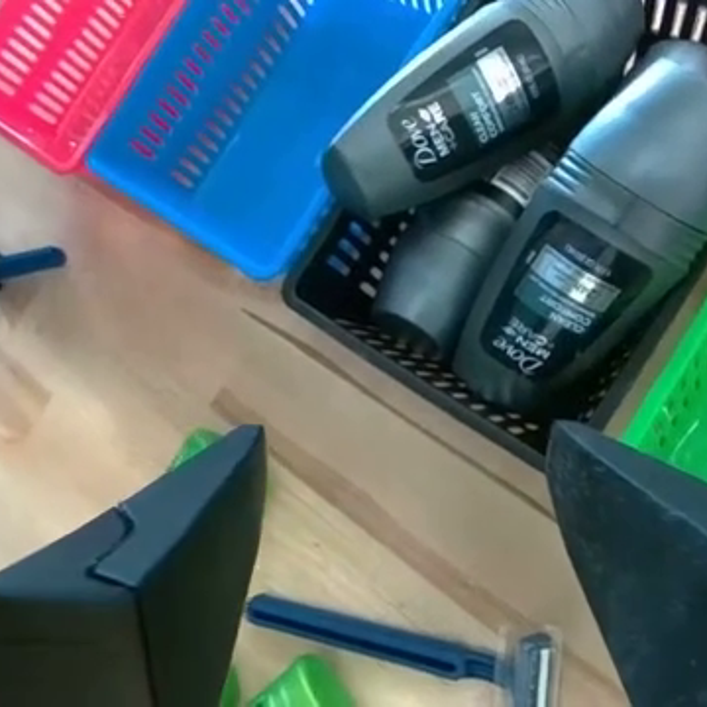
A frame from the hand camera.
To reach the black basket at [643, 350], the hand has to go right.
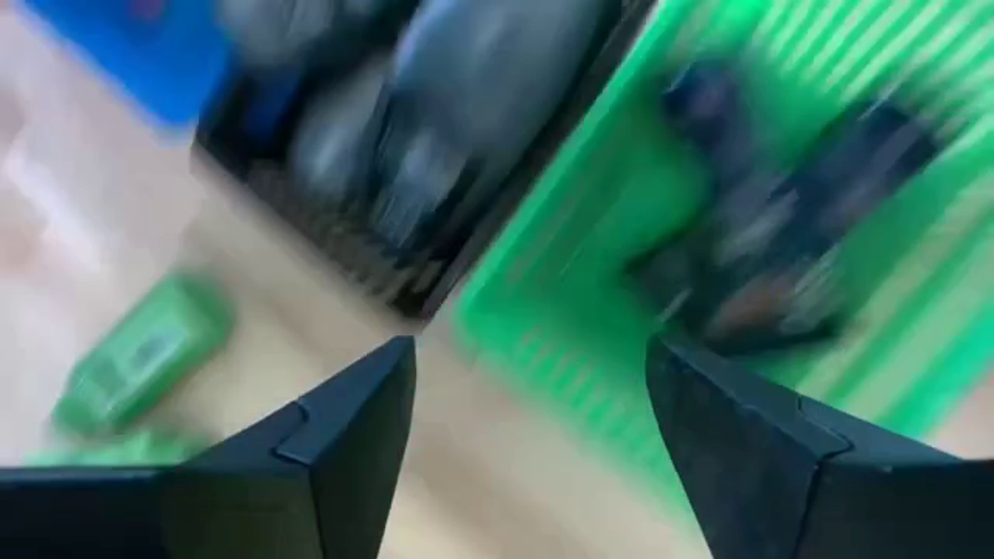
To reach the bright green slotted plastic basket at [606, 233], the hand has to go right.
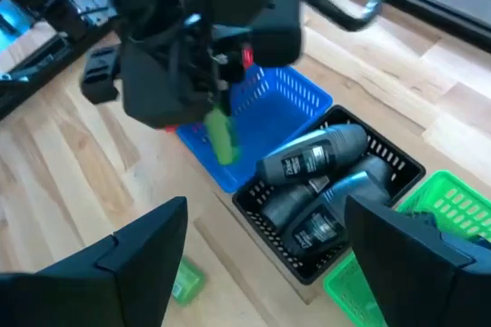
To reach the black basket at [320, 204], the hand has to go right.
